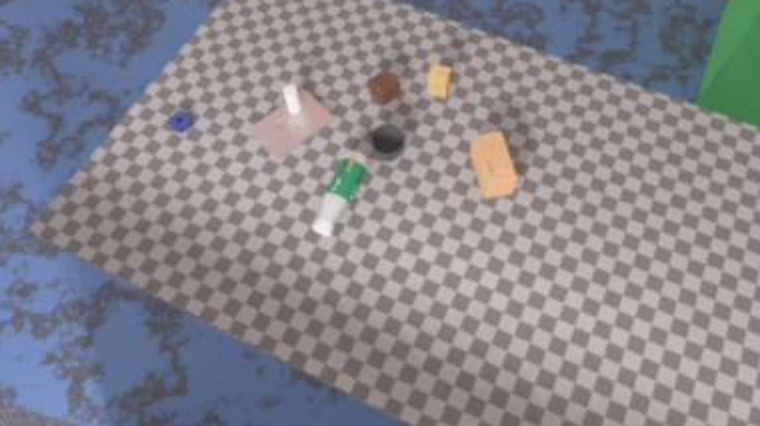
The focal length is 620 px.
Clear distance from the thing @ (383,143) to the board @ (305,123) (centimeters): 9 centimeters
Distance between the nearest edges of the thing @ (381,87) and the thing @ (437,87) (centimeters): 5 centimeters
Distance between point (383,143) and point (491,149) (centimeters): 19 centimeters
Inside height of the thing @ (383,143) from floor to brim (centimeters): 4 centimeters
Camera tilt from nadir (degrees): 26°
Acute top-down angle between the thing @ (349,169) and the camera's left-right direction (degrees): 68°
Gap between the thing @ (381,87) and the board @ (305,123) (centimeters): 8 centimeters
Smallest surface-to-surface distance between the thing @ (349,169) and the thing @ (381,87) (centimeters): 12 centimeters
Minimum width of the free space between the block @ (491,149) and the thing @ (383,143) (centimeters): 11 centimeters
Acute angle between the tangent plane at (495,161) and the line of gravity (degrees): 89°
